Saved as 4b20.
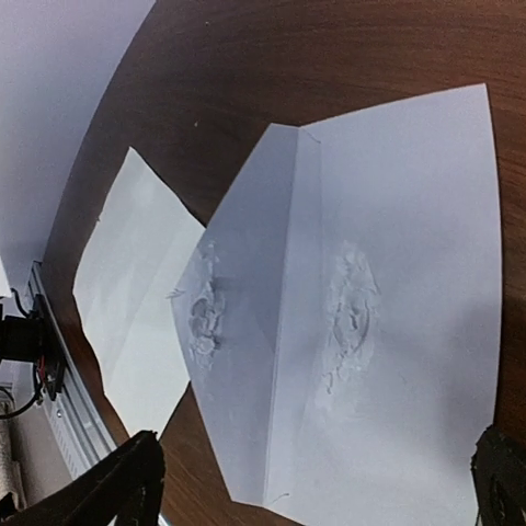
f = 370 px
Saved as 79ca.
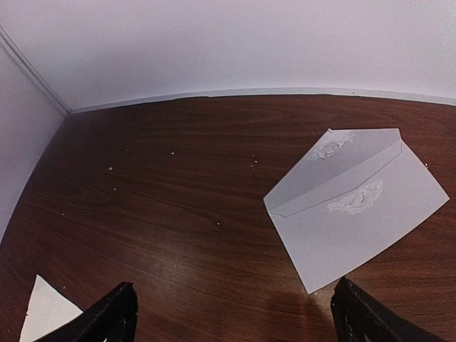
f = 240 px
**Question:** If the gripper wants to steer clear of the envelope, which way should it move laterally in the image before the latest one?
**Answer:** right

